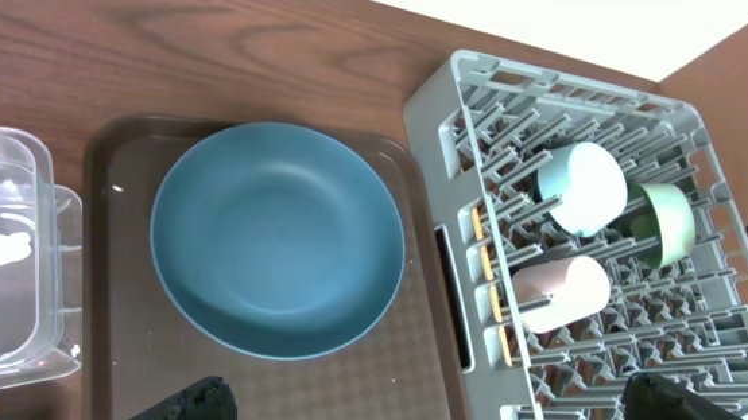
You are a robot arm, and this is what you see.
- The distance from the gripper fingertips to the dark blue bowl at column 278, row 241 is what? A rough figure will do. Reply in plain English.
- It measures 33cm.
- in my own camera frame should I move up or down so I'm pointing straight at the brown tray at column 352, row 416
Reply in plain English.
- Go down.
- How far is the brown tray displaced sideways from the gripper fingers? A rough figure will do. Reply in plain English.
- 6cm to the left.
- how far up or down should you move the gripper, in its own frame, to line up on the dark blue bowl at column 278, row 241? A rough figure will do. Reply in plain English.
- Shift 10cm down.
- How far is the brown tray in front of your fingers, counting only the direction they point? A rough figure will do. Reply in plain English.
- 21cm ahead.
